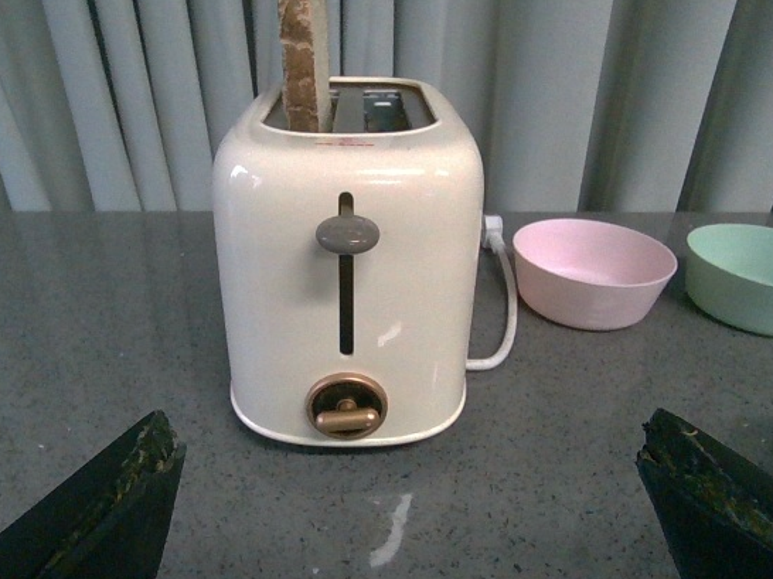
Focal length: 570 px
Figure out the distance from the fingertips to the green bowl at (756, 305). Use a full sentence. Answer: The distance from the fingertips to the green bowl at (756, 305) is 40.4 centimeters.
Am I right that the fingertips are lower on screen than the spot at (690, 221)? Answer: Yes.
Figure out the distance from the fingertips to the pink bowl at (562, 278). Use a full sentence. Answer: The distance from the fingertips to the pink bowl at (562, 278) is 32.3 centimeters.
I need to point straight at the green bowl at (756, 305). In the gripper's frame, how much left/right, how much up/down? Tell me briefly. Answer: It's 27.9 centimeters right and 13.1 centimeters down.
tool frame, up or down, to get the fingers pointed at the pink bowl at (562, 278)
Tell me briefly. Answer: You'd move down.
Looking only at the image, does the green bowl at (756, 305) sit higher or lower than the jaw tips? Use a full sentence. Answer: In the image, the green bowl at (756, 305) appears higher than the jaw tips.
